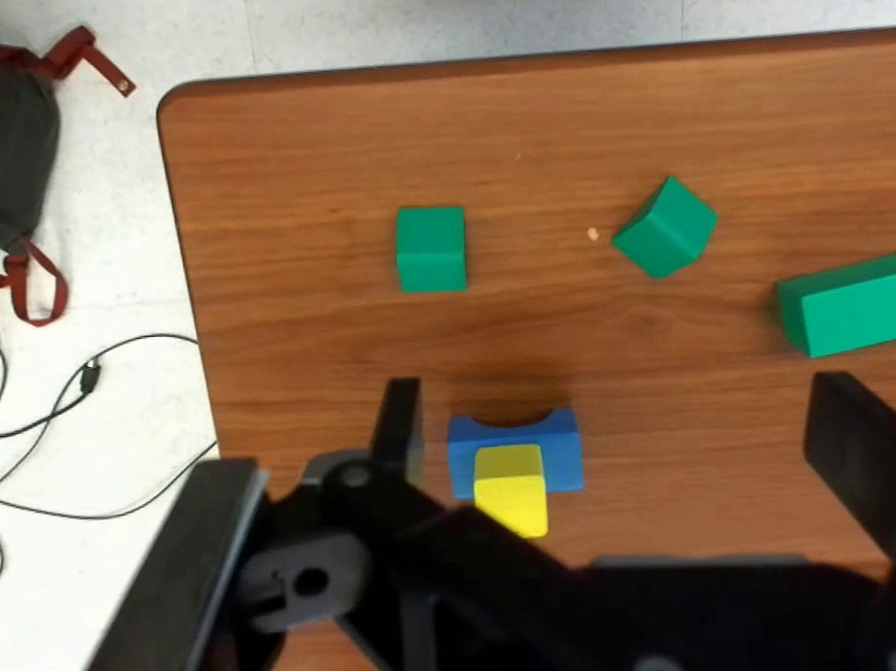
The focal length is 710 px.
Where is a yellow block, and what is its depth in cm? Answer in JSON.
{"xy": [508, 465], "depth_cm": 29.9}
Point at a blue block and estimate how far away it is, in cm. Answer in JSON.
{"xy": [551, 434], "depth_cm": 31.9}
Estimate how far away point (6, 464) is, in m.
1.18
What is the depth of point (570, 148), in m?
0.31
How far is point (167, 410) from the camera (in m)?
1.14
